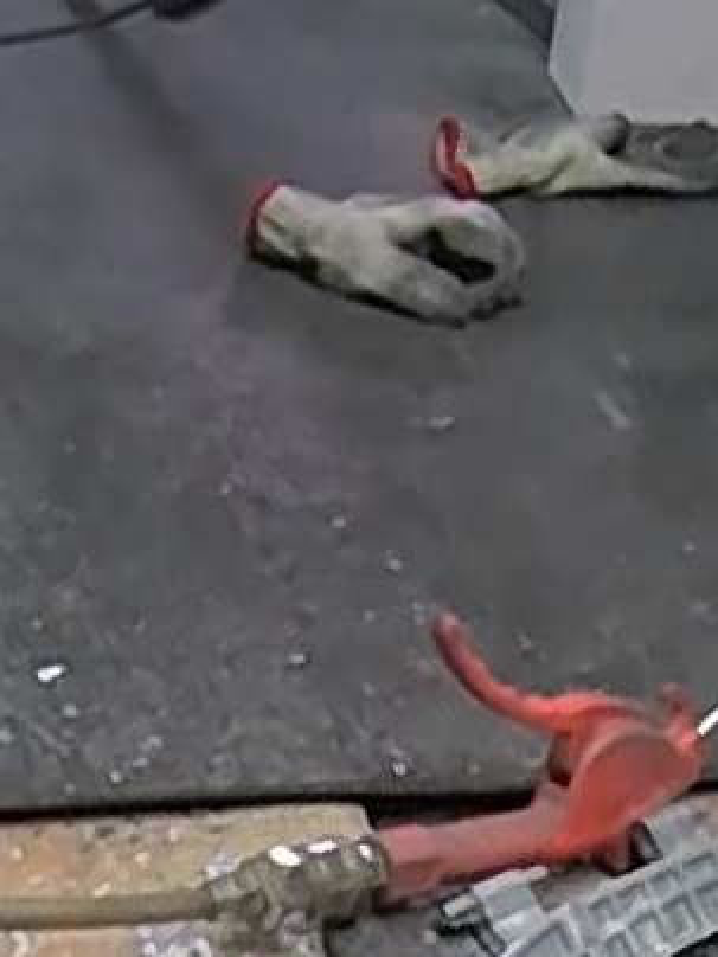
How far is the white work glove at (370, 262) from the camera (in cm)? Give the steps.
Edge pixels: (249, 221), (523, 270)
Physical span ≈ 15.7 cm
Apparent span = √((523 − 249)² + (270 − 221)²) = 278 px
Focal length ≈ 1780 px
Depth = focal length × physical span ÷ apparent span = 1780 × 15.7 ÷ 278 = 100.5 cm
